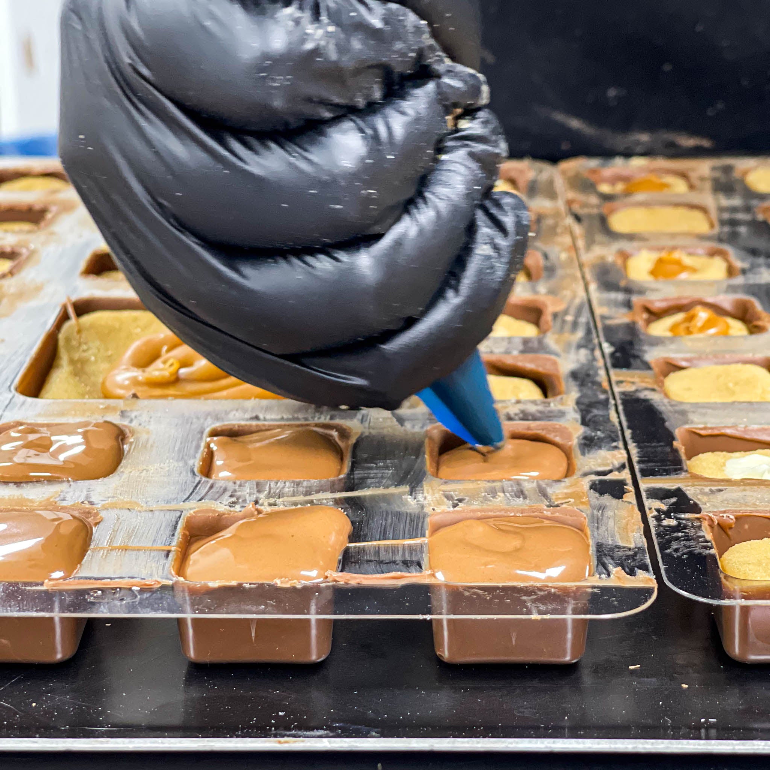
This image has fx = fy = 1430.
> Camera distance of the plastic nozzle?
That's 30.3 cm.
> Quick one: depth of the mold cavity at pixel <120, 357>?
That's 37.2 cm.
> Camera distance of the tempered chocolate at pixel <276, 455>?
That's 31.3 cm.
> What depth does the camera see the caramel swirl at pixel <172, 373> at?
Looks like 34.2 cm.
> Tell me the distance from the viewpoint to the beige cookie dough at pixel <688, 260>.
It's about 40.1 cm away.
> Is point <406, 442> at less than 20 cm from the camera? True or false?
false
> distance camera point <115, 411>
It's about 32.9 cm away.
